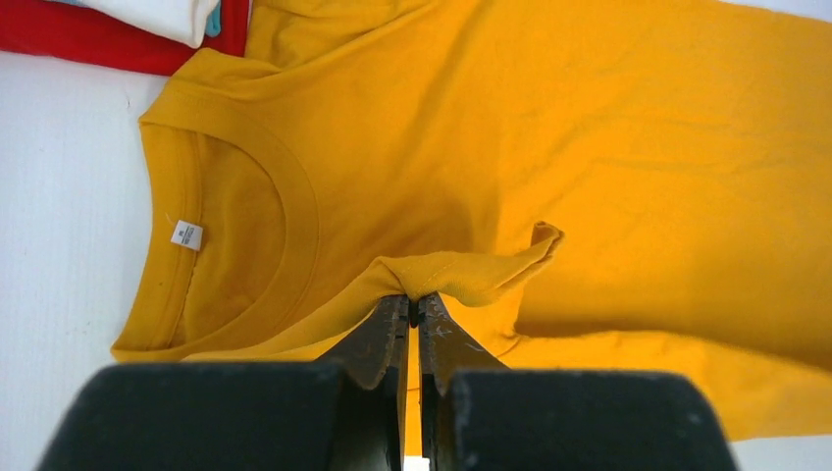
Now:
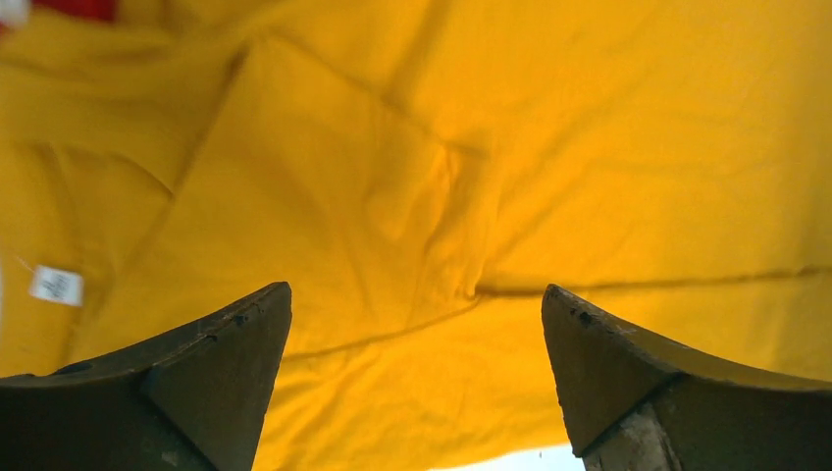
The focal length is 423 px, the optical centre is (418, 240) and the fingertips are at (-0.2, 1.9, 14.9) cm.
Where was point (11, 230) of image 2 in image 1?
[165, 194]
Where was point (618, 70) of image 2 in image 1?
[609, 85]
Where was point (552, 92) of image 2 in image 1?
[555, 103]
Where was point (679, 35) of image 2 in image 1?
[660, 59]
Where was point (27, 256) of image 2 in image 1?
[173, 214]
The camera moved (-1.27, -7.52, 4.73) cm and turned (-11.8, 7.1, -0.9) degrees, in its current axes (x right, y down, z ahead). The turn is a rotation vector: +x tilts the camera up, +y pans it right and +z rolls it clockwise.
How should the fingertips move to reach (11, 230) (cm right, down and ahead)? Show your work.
In image 1: (165, 194)
Lens distortion: small
Without the rotation = (165, 194) rotated by (11.8, -7.1, 0.9) degrees = (74, 89)
Disparity in y = 89 - 230 = -141 px
Pixels from centre = 89 - 240 = -151 px
Depth = (focal length × move down - pixels from centre × move ahead) / disparity = (423 × (-7.52) - (-151) × 4.73) / (-141) = (-3180.96 - (-714.23)) / (-141) = -2466.73 / (-141) = 17.5 cm
Right of the camera ≈ -17.1 cm
Down from the camera ≈ -0.4 cm
Offset = (right, down, depth) - fingertips = (-17.1, -0.4, 17.5) - (-0.2, 1.9, 14.9) = (-16.9, -2.3, 2.6) cm
Between the fingers? no
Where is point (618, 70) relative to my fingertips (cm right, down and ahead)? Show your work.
In image 1: (609, 85)
Lens distortion: small
Without the rotation = (609, 85) rotated by (11.8, -7.1, 0.9) degrees = (568, -10)
Disparity in y = -10 - 70 = -80 px
Pixels from centre = -10 - 240 = -250 px
Depth = (focal length × move down - pixels from centre × move ahead) / disparity = (423 × (-7.52) - (-250) × 4.73) / (-80) = (-3180.96 - (-1182.5)) / (-80) = -1998.46 / (-80) = 25.0 cm
Right of the camera ≈ 12.0 cm
Down from the camera ≈ -10.2 cm
Offset = (right, down, depth) - fingertips = (12.0, -10.2, 25.0) - (-0.2, 1.9, 14.9) = (12.2, -12.1, 10.1) cm
Between the fingers? no
